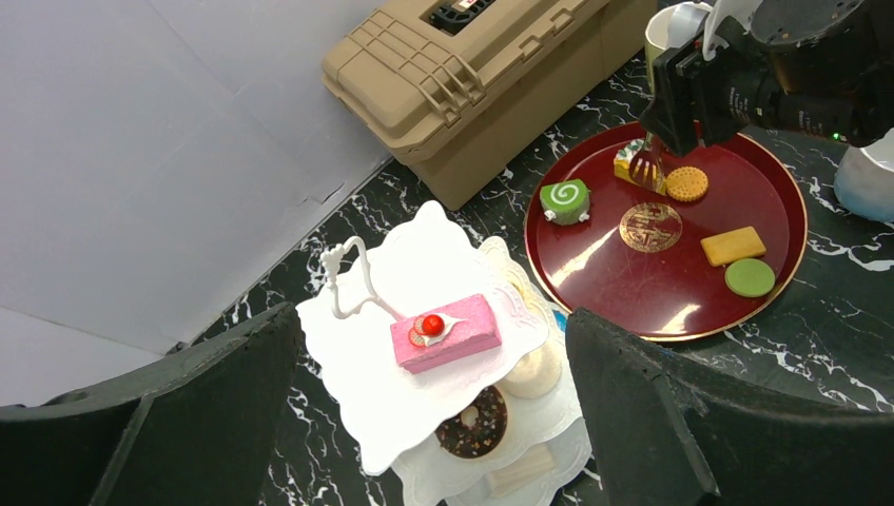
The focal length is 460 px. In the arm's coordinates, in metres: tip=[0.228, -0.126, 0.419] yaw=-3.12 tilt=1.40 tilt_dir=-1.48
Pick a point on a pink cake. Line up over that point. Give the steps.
Pink cake: pixel (451, 332)
Spot straight below the gripper: (551, 429)
Offset right in the picture ≈ -0.037 m
Offset up in the picture ≈ 0.041 m
Picture right, in the arm's axes = (cos(yaw), sin(yaw)) = (cos(-3.12), sin(-3.12)) = (-1.000, -0.022)
Picture up, in the arm's axes = (-sin(yaw), cos(yaw)) = (0.022, -1.000)
Move = offset right · picture right + offset up · picture up = -0.037 · (-1.000, -0.022) + 0.041 · (0.022, -1.000) = (0.038, -0.040) m
Goal = tip + move = (0.228, -0.126) + (0.038, -0.040) = (0.266, -0.166) m
Distance to move = √(0.038² + (-0.040)²) = 0.055 m
Lined up before moving (within 0.02 m)? 0.055 ≥ 0.02, so no
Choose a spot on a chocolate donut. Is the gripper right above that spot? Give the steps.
Chocolate donut: pixel (470, 432)
Spot straight below the gripper: (551, 429)
Offset right in the picture ≈ -0.064 m
Offset up in the picture ≈ -0.002 m
Picture right, in the arm's axes = (cos(yaw), sin(yaw)) = (cos(-3.12), sin(-3.12)) = (-1.000, -0.022)
Picture up, in the arm's axes = (-sin(yaw), cos(yaw)) = (0.022, -1.000)
Move = offset right · picture right + offset up · picture up = -0.064 · (-1.000, -0.022) + (-0.002) · (0.022, -1.000) = (0.064, 0.003) m
Goal = tip + move = (0.228, -0.126) + (0.064, 0.003) = (0.292, -0.123) m
Distance to move = √(0.064² + 0.003²) = 0.064 m
Lined up (within 0.02 m)? 0.064 ≥ 0.02, so no
